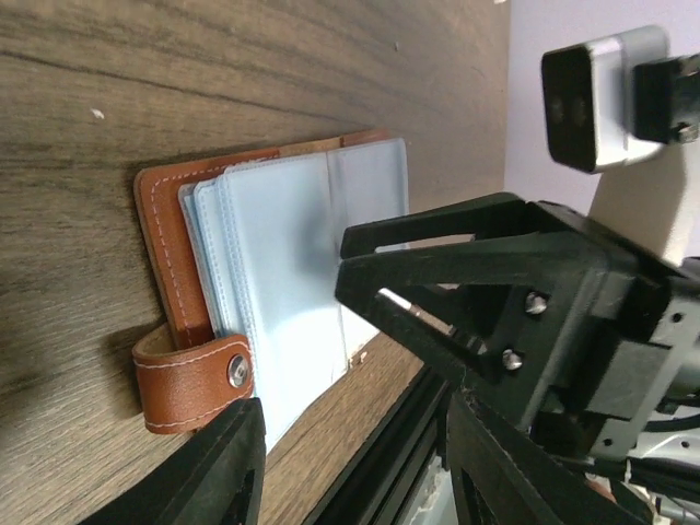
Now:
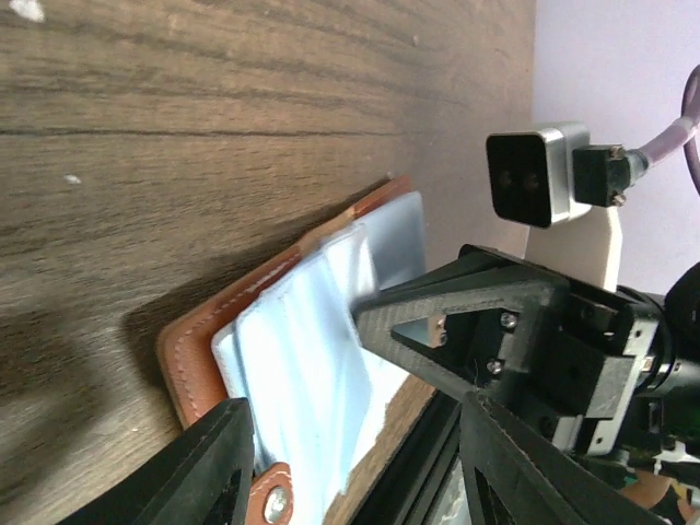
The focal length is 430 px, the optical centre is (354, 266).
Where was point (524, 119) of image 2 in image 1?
[499, 137]
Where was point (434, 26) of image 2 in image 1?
[414, 37]
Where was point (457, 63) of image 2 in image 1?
[435, 74]
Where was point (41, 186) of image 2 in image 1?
[71, 114]
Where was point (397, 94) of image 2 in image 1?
[379, 92]
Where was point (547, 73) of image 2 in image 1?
[521, 96]
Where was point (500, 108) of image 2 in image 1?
[476, 122]
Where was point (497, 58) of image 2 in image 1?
[473, 75]
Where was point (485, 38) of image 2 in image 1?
[461, 55]
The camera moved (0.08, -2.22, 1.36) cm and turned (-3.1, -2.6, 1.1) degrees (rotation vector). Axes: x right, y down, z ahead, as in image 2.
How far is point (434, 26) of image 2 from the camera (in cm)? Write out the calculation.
Match in image 1: (414, 37)
Lens distortion: small
Corrected for the turn = (414, 37) rotated by (3.1, 2.6, -1.1) degrees = (431, 3)
Disparity in y = 3 - 26 = -23 px
Pixels from centre = 3 - 266 = -263 px
Depth = (focal length * move down - pixels from centre * move ahead) / disparity = (430 * (-2.22) - (-263) * 1.36) / (-23) = (-954.6 - (-357.68)) / (-23) = -596.92 / (-23) = 26.0 cm
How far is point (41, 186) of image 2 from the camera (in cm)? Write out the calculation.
Match in image 1: (71, 114)
Lens distortion: small
Corrected for the turn = (71, 114) rotated by (3.1, 2.6, -1.1) degrees = (90, 97)
Disparity in y = 97 - 186 = -89 px
Pixels from centre = 97 - 266 = -169 px
Depth = (focal length * move down - pixels from centre * move ahead) / disparity = (430 * (-2.22) - (-169) * 1.36) / (-89) = (-954.6 - (-229.84)) / (-89) = -724.76 / (-89) = 8.1 cm
